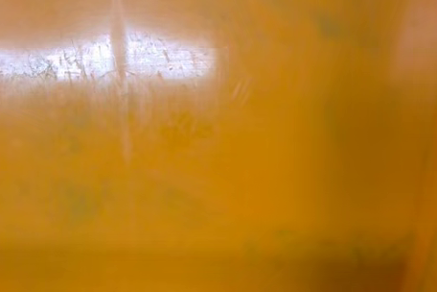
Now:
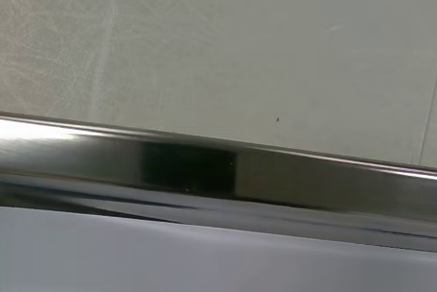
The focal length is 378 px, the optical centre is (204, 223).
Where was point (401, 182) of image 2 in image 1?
out of view
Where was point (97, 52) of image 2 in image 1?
out of view
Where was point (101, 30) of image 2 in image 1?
out of view
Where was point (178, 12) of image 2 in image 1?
out of view
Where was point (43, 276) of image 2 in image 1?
out of view
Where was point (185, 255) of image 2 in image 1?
out of view
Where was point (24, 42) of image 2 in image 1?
out of view
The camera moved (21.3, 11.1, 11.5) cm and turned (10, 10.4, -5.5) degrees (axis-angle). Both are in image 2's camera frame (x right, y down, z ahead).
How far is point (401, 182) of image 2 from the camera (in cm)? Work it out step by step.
In image 1: out of view, so can't triangulate
Estimated depth ≈ 8.1 cm
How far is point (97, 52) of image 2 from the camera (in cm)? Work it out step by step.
In image 1: out of view, so can't triangulate
Estimated depth ≈ 10.2 cm
